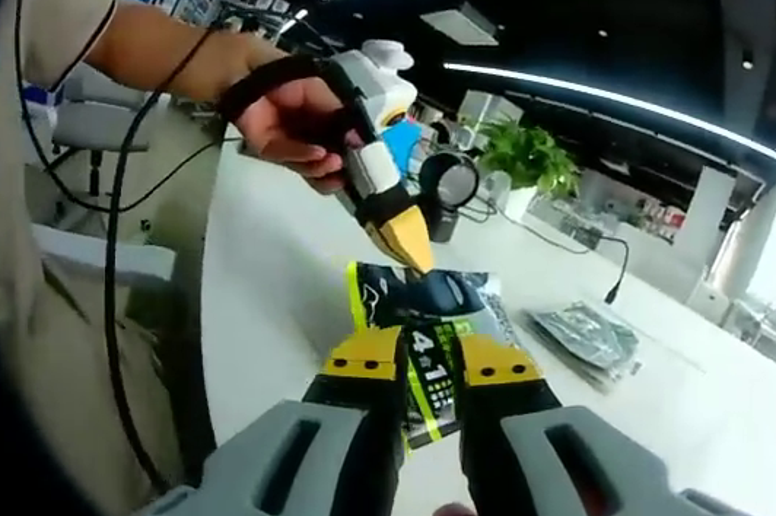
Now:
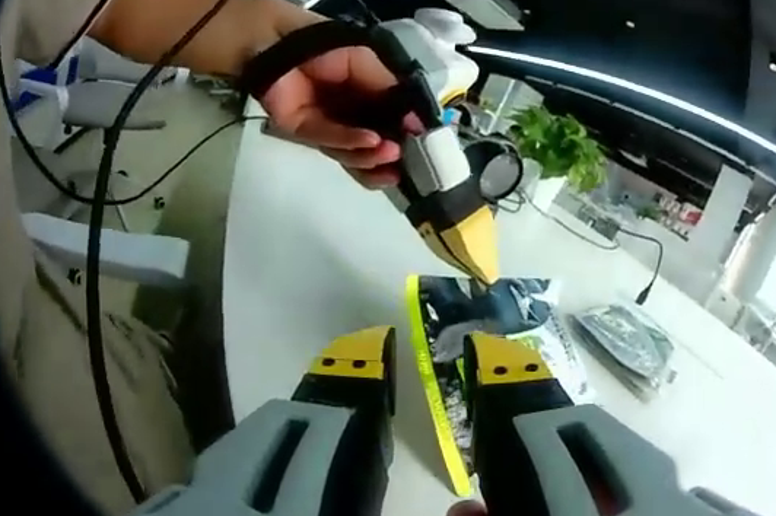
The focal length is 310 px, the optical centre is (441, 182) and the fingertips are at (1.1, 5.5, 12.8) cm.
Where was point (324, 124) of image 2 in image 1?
[286, 142]
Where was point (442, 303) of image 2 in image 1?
[380, 288]
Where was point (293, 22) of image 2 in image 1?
[261, 58]
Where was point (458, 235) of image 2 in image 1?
[391, 229]
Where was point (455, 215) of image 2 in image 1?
[389, 213]
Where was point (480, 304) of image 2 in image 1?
[415, 290]
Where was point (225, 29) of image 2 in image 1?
[206, 63]
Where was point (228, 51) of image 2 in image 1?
[209, 82]
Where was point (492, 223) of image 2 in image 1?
[422, 220]
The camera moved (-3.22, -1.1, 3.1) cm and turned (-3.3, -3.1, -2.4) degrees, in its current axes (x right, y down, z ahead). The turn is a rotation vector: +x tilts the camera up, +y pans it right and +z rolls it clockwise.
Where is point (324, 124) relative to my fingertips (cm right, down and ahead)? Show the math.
Same point in image 1: (286, 142)
Lens distortion: too large to triangulate
Estimated depth ≈ 18.7 cm
Right of the camera ≈ -7.6 cm
Down from the camera ≈ -3.8 cm
Offset = (right, down, depth) - fingertips = (-7.6, -3.8, 18.7) - (1.1, 5.5, 12.8) = (-8.7, -9.3, 5.9) cm
Between the fingers? no
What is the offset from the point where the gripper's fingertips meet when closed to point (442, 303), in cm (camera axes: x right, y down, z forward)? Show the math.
Same point in image 1: (380, 288)
Lens distortion: too large to triangulate
Estimated depth ≈ 16.4 cm
Right of the camera ≈ 0.0 cm
Down from the camera ≈ 6.8 cm
Offset = (right, down, depth) - fingertips = (0.0, 6.8, 16.4) - (1.1, 5.5, 12.8) = (-1.1, 1.3, 3.6) cm
Between the fingers? no
